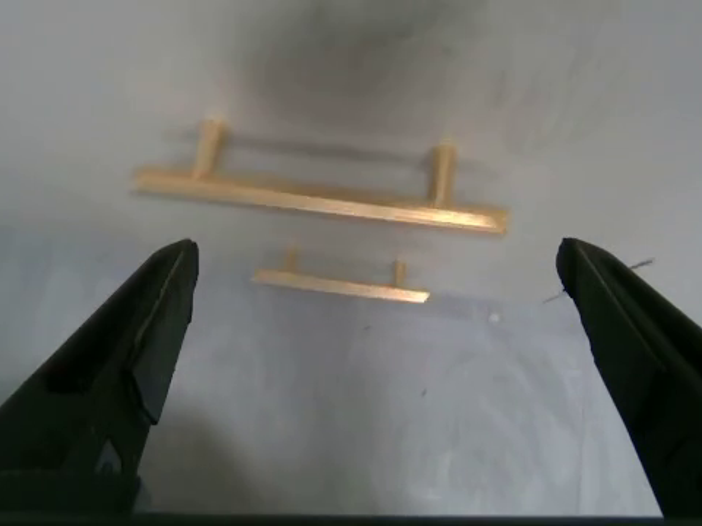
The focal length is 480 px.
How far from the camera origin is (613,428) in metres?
0.55

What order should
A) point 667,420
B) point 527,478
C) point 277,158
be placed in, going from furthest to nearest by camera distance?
point 527,478 > point 277,158 > point 667,420

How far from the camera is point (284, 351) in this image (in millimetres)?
580

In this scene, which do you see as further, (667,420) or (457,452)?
(457,452)

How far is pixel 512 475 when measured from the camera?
1.788 ft

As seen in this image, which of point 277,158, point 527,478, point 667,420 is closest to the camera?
point 667,420

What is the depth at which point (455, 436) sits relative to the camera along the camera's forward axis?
55.4 centimetres

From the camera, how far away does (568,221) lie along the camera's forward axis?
250 mm

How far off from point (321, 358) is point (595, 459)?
1.098 feet

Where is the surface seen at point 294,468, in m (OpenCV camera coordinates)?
(-0.066, 0.241, 0.558)

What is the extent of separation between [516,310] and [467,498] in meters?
0.23

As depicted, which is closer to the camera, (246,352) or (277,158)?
(277,158)

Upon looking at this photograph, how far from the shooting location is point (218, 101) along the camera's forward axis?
178mm

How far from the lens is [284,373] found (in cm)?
57.5

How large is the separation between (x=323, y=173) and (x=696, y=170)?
15.4 cm

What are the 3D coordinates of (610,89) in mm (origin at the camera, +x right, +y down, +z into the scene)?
(80, -54, 148)

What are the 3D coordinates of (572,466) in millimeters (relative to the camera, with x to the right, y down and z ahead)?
(252, 232, 543)

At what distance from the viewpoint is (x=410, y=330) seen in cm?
57.8

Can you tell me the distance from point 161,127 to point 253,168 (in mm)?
45

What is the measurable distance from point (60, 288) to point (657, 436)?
67.7 centimetres

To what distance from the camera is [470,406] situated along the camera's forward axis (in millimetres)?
560

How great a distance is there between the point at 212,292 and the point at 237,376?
10.8cm
